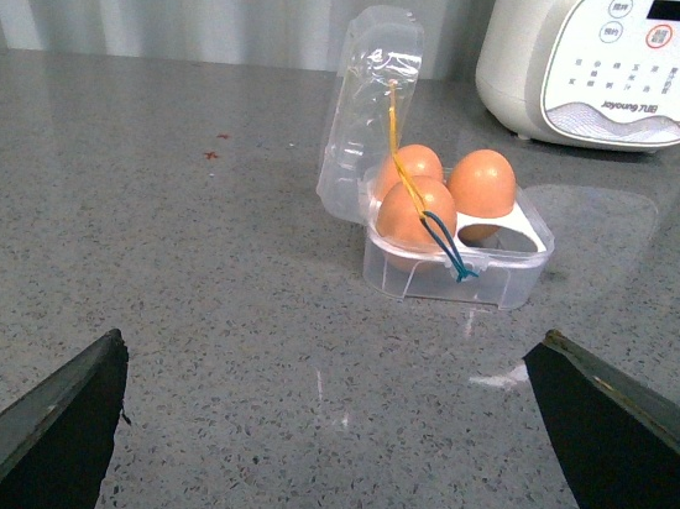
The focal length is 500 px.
What's the horizontal offset of the appliance from the tool tip in this view?
(A) left: 245 mm
(B) right: 245 mm
(B) right: 245 mm
By how much should the gripper move forward to bring its tips level with the egg @ (420,159)?
(A) 198 mm
(B) 297 mm
(A) 198 mm
How far does the arm still need to advance before the fingertips are even with the appliance?
(A) 363 mm
(B) 211 mm
(A) 363 mm
